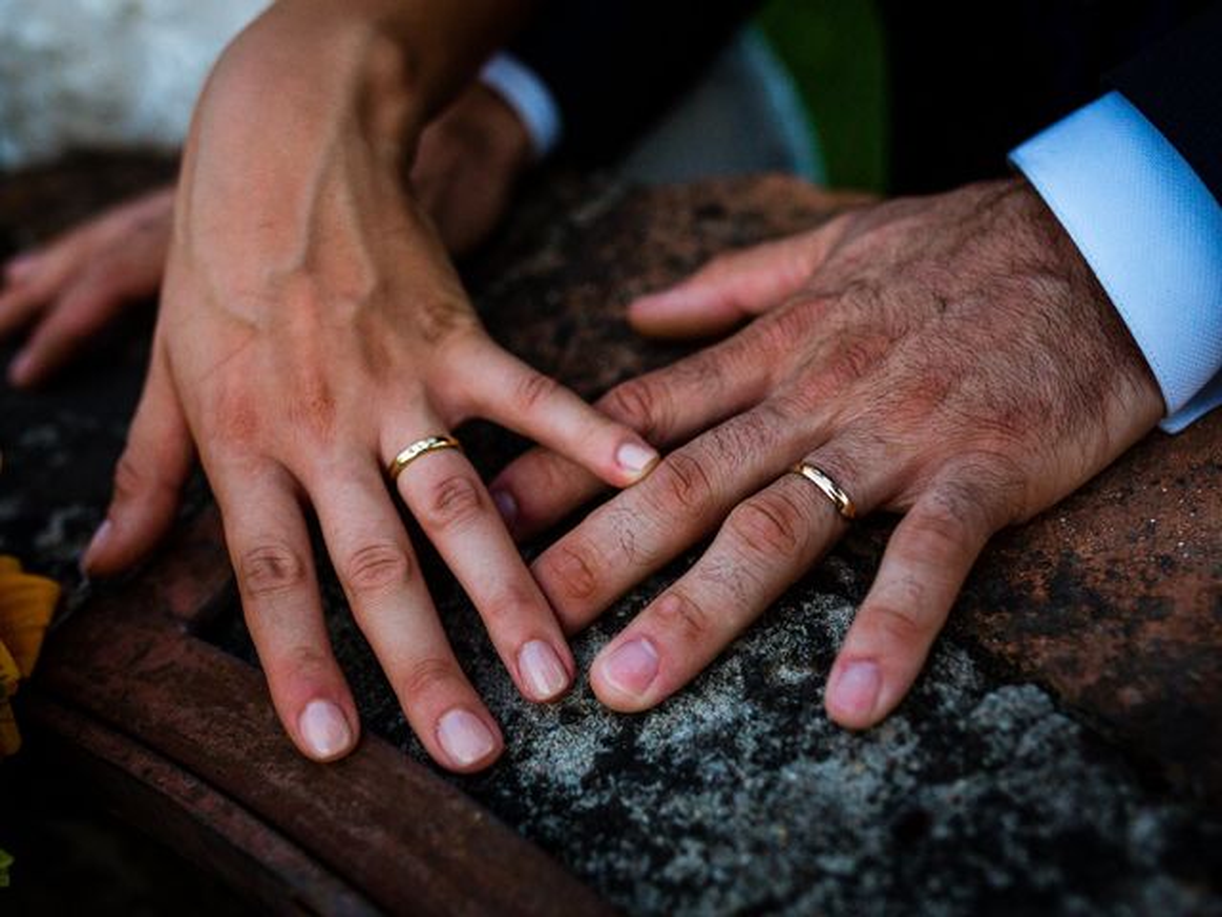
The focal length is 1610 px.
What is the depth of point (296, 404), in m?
0.423
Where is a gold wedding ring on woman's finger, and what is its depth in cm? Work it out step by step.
Location: (421, 451)
Edge pixels: (386, 469), (451, 436)
Size in the image = √((451 - 386)² + (469 - 436)²) = 73 px
Physical size ≈ 1.9 cm
Distance from the camera = focal length · physical size / size in the image = 1610 · 1.9 / 73 = 41.9 cm
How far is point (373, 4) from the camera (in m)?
0.473
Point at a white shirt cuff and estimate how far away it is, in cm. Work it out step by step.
Location: (526, 100)
Edge pixels: (495, 58), (556, 146)
Size in the image = √((556 - 495)² + (146 - 58)²) = 107 px
Physical size ≈ 3.9 cm
Distance from the camera = focal length · physical size / size in the image = 1610 · 3.9 / 107 = 58.7 cm
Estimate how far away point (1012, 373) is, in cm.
40.2
